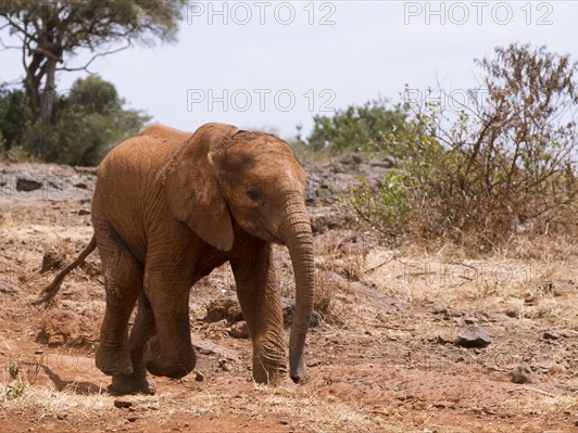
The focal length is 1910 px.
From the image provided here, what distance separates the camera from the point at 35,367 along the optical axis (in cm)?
1449

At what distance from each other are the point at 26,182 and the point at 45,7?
12580mm

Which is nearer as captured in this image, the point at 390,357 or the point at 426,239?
the point at 390,357

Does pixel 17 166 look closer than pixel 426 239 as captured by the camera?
No

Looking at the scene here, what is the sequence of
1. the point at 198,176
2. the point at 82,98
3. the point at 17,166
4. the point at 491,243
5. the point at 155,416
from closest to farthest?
the point at 155,416, the point at 198,176, the point at 491,243, the point at 17,166, the point at 82,98

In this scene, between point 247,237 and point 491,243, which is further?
point 491,243

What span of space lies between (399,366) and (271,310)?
256 cm

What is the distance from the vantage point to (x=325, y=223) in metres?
25.6

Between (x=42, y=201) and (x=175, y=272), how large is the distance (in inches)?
857

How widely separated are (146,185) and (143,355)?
116 centimetres

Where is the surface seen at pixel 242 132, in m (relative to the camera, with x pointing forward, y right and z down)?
(11.44, -0.28, -0.50)

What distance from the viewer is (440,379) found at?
41.0ft

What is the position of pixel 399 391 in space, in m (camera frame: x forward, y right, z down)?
(12.09, 0.70, 1.10)

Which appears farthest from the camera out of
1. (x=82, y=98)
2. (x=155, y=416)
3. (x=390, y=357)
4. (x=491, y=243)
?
(x=82, y=98)

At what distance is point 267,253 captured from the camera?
12.2 meters

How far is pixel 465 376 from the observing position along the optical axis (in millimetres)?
13544

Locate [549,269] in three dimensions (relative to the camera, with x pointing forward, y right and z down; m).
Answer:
(19.83, 2.70, 0.55)

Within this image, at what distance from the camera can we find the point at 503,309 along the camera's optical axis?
59.2ft

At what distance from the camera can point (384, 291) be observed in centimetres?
1915

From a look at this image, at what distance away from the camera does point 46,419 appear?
9915mm

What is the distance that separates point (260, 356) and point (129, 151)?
2.24 meters

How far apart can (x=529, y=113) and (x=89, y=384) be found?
1073 cm

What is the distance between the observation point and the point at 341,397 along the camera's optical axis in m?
11.7
